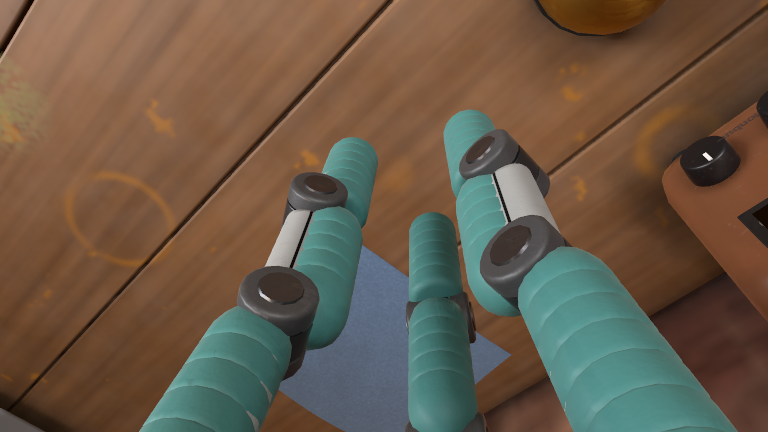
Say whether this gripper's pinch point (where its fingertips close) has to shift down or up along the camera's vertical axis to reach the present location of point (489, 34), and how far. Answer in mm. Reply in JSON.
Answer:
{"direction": "up", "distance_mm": 106}

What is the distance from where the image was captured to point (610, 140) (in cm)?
37.0

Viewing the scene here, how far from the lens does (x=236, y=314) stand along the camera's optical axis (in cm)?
9.4

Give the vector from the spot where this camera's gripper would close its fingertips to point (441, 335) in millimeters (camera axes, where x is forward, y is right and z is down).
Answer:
(-33, 4, 36)

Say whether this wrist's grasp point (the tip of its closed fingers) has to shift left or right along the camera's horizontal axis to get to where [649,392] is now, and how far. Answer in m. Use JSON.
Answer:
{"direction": "right", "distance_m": 0.018}

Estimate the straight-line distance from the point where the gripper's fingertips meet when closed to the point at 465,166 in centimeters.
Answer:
3.8

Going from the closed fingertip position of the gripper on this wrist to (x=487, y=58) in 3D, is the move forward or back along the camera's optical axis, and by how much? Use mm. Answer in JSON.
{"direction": "forward", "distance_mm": 179}

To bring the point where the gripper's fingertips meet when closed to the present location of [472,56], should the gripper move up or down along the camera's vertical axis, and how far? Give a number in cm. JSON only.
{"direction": "up", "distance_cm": 9.5}

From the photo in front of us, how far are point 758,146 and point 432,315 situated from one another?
0.865 ft

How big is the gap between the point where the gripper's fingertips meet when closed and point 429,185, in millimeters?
229

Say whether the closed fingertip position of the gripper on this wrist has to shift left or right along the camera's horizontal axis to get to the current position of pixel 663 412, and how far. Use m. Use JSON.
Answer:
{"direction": "right", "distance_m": 0.018}

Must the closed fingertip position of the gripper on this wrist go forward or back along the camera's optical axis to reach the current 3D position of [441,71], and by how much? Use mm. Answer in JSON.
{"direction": "forward", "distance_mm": 185}

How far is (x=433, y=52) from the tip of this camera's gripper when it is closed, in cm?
20.5

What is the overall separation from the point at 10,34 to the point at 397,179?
274mm

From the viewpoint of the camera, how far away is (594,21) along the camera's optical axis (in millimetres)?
298

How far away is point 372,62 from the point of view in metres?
0.35

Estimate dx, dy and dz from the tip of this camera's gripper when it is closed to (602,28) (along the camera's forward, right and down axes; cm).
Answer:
(13.6, 11.1, -9.8)

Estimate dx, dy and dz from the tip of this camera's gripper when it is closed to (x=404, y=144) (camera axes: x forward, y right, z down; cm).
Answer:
(21.2, 0.4, -4.3)

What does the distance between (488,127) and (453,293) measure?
0.158ft

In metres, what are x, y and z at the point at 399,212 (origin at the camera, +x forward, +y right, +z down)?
(0.407, 0.012, -0.003)
